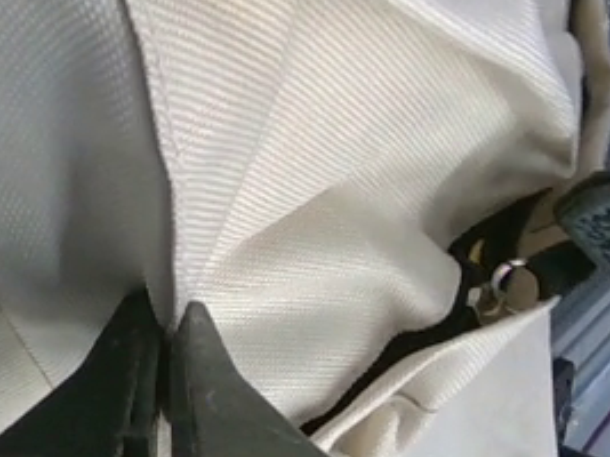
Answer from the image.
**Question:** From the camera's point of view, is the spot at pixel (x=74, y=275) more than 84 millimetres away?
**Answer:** yes

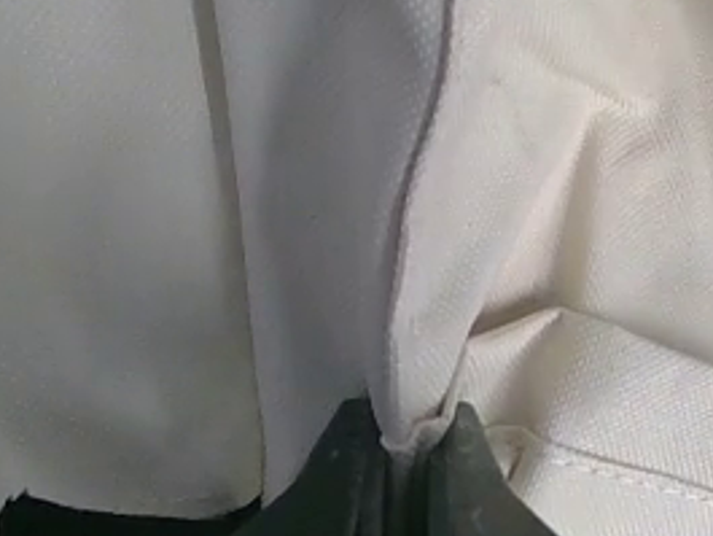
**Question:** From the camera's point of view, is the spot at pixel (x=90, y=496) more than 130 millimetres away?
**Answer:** yes

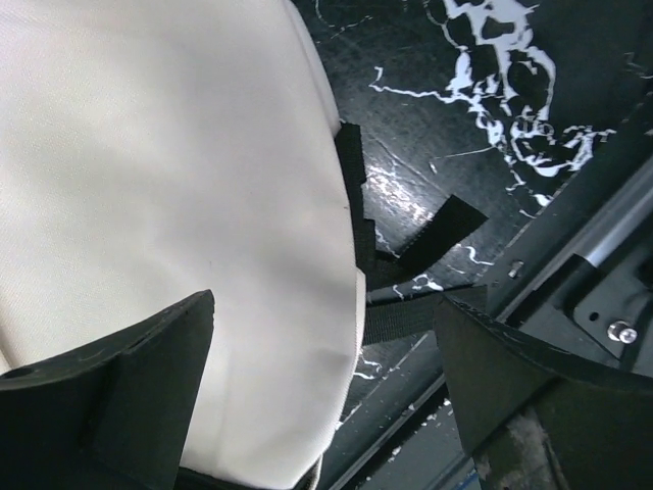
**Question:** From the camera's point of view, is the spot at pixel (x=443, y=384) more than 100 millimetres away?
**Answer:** yes

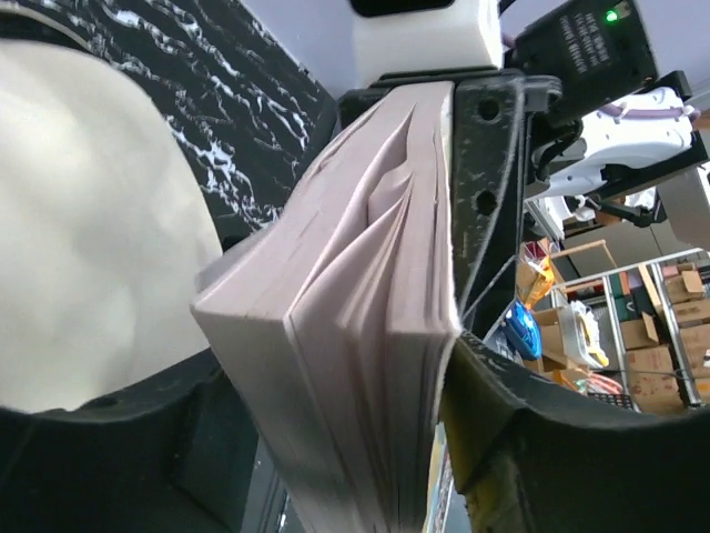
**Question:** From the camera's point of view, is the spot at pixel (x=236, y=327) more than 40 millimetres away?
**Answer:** yes

